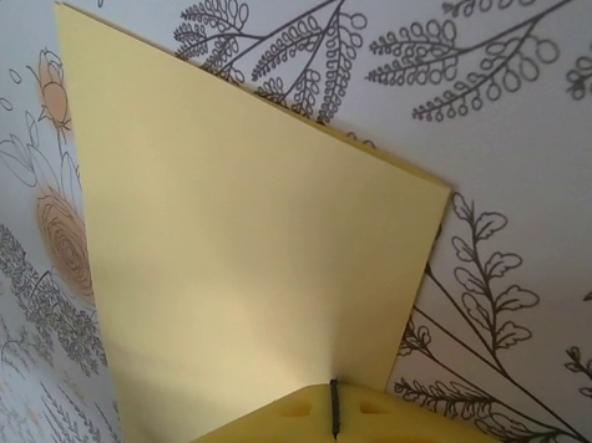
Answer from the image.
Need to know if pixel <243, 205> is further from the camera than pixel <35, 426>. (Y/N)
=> N.
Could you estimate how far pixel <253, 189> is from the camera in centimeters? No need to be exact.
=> Roughly 9 cm.
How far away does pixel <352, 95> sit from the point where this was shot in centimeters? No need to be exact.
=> Roughly 7 cm.
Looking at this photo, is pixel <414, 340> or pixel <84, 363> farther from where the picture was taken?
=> Pixel <84, 363>.
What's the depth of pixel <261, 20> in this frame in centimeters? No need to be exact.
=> Roughly 7 cm.
